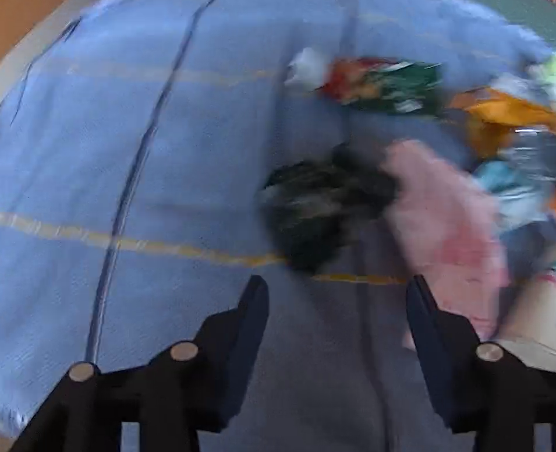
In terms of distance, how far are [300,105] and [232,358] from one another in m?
0.241

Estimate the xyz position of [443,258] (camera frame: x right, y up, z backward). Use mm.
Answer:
(91, -20, -184)

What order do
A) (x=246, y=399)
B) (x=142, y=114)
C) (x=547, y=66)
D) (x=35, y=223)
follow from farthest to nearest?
(x=547, y=66) > (x=142, y=114) > (x=35, y=223) > (x=246, y=399)

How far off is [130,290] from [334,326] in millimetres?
120

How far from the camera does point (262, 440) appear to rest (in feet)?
0.543

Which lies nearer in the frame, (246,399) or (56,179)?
(246,399)

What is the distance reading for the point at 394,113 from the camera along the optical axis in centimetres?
28.7

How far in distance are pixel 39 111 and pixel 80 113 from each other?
1.86 inches

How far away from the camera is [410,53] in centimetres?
34.4

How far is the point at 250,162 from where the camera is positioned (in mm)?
248

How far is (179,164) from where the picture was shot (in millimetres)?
241

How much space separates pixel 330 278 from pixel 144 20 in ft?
1.082

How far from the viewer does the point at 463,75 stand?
1.121 ft

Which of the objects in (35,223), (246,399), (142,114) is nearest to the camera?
(246,399)

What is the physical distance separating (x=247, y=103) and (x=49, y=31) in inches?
10.27

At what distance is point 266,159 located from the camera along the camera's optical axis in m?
0.250

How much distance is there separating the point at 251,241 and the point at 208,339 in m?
0.135

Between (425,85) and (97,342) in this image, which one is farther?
(425,85)

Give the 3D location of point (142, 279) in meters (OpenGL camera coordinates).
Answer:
(-0.080, -0.032, -0.200)

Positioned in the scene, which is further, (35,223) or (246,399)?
(35,223)

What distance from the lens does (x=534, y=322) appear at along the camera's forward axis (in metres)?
0.175

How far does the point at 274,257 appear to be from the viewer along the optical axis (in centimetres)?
21.6

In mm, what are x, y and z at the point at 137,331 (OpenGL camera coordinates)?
(-80, -59, -186)
